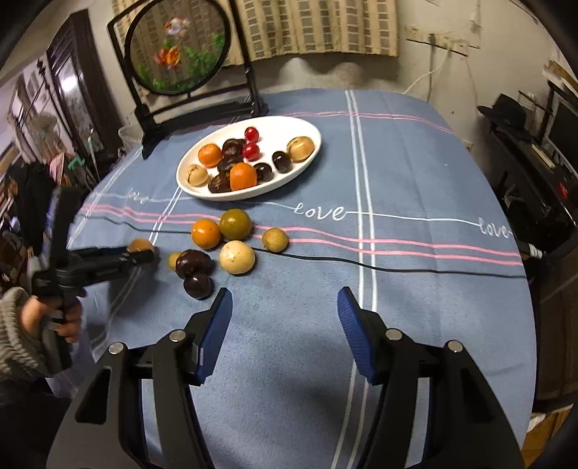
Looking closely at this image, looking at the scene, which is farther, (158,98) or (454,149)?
(158,98)

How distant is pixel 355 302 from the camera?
0.103m

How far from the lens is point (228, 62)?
760 millimetres

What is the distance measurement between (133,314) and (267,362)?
0.188 m

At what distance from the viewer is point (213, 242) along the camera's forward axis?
0.262 m

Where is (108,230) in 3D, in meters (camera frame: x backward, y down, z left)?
(-0.337, -0.011, 0.352)

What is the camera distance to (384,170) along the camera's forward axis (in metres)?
0.295

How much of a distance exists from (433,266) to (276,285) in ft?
0.554

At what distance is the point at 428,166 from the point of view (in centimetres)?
28.4

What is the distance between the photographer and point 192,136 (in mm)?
504

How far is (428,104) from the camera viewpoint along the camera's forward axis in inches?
18.23

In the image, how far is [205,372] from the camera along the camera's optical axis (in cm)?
6.6

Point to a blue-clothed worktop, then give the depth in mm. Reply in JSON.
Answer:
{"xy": [415, 188], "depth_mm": 264}

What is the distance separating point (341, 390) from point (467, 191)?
312 millimetres

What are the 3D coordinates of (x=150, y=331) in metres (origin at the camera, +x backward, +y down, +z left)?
(-0.208, 0.113, 0.160)

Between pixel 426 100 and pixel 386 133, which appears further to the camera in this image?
pixel 426 100

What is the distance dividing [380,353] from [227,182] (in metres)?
0.295

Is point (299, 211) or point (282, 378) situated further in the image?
point (299, 211)
